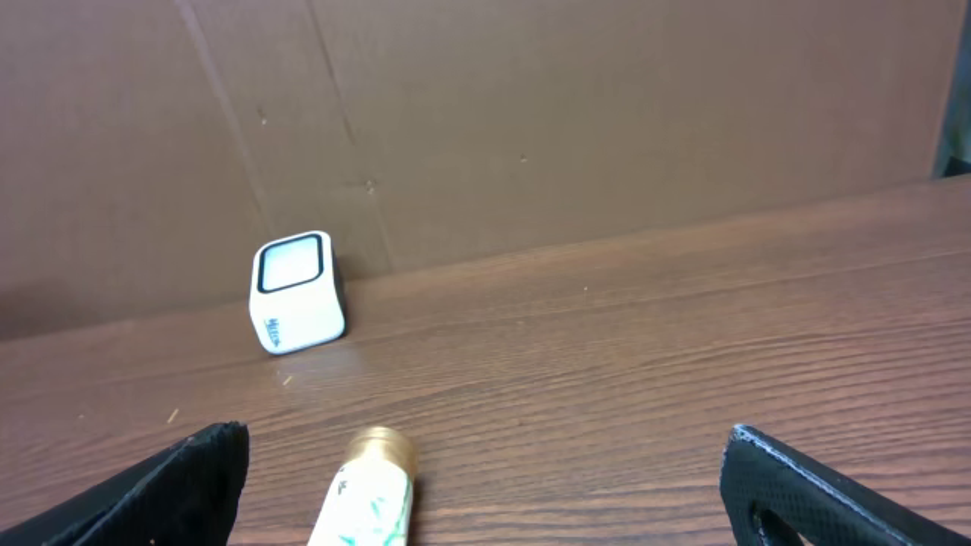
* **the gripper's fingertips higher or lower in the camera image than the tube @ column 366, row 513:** higher
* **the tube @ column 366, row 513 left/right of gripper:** left
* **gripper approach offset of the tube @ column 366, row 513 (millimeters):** 114
